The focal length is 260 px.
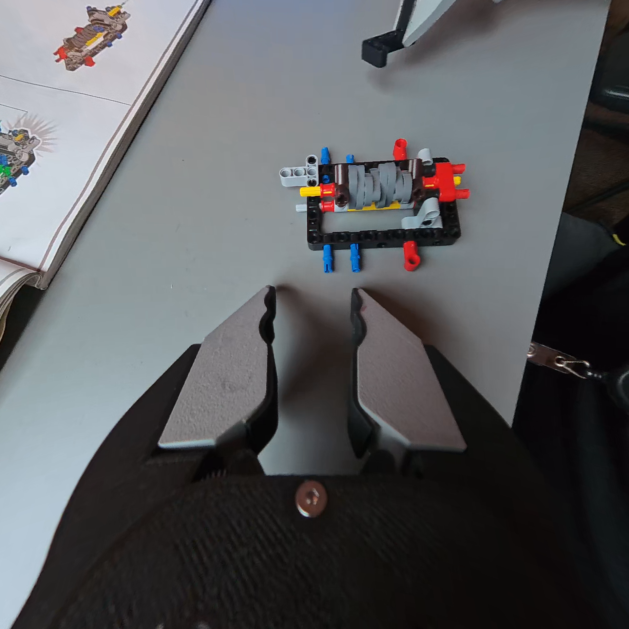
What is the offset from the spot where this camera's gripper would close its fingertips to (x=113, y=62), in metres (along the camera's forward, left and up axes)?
(0.046, 0.151, 0.174)

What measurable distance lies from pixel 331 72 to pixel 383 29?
5.9cm

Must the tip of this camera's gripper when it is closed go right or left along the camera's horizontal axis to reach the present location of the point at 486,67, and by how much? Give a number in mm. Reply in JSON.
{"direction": "right", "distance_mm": 126}

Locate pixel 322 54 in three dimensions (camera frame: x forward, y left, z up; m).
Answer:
(0.201, -0.006, 0.198)

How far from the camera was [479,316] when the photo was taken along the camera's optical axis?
15.0 centimetres

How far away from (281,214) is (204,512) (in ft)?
0.515

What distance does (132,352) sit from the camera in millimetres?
149

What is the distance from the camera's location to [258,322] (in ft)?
0.339

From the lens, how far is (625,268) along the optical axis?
21.2 centimetres

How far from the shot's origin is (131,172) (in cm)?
18.1

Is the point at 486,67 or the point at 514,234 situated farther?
the point at 486,67

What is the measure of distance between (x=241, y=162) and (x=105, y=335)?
0.452 feet

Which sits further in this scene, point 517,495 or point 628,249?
point 628,249

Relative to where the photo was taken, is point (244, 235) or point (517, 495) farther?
point (244, 235)

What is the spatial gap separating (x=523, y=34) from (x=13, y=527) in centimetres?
44.6

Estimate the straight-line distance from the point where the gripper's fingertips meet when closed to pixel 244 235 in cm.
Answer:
5.8

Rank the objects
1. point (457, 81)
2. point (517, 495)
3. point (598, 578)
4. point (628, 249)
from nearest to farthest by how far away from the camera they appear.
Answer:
point (517, 495) < point (598, 578) < point (457, 81) < point (628, 249)

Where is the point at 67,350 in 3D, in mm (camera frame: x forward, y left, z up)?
(151, 141, -20)

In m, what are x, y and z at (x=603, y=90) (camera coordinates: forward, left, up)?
(0.209, -0.230, 0.178)

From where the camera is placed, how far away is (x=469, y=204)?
0.167 m

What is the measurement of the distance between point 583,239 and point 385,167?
0.278 m

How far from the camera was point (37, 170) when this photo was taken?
0.176m

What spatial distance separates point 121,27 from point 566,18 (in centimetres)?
34.5

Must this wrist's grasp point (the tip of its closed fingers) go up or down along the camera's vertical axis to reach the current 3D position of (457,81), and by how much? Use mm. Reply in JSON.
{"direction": "up", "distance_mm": 154}

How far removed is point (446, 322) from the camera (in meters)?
0.150

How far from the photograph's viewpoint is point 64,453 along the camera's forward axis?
13.7cm

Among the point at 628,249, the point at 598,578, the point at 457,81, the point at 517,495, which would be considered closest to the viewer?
the point at 517,495
